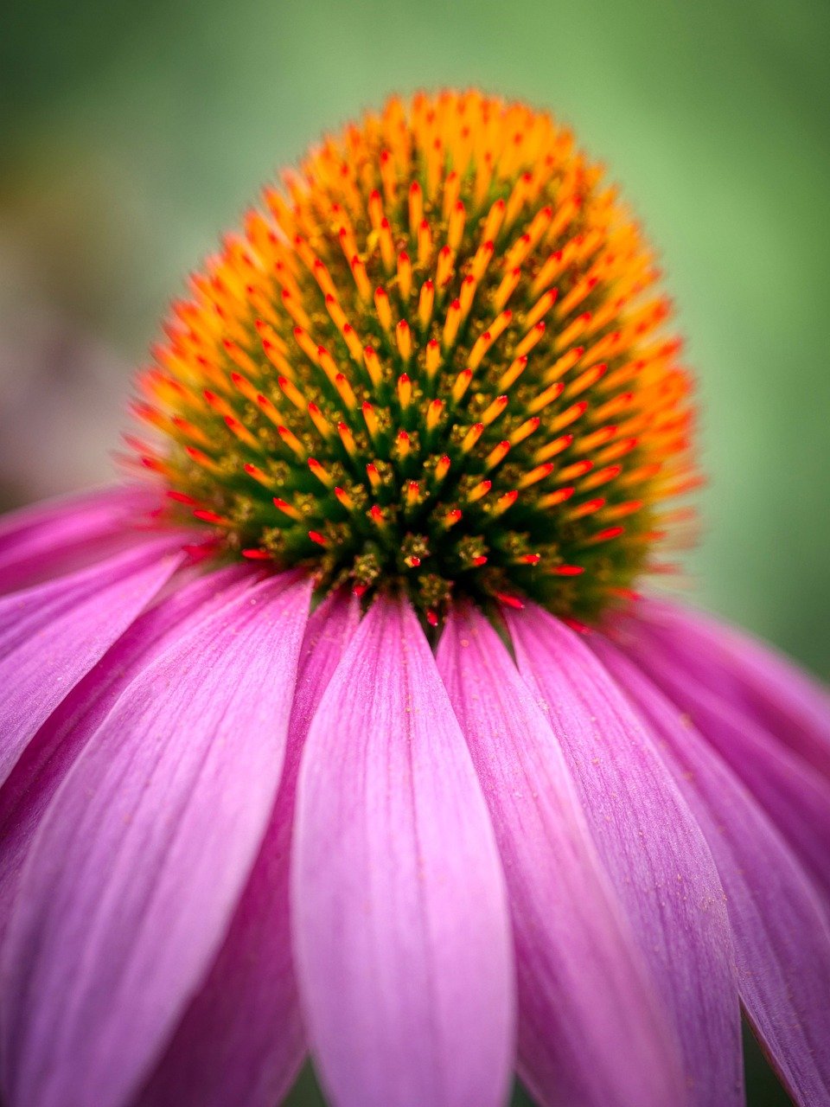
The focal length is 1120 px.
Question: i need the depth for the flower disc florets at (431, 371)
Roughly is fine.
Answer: 0.06 m

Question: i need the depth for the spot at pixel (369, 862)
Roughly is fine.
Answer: 0.05 m

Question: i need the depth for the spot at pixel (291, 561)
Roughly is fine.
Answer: 0.06 m

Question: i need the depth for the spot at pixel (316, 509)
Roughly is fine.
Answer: 0.06 m

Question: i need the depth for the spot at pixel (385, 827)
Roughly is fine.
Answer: 0.05 m

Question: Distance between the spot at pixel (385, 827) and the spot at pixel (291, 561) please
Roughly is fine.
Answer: 0.02 m

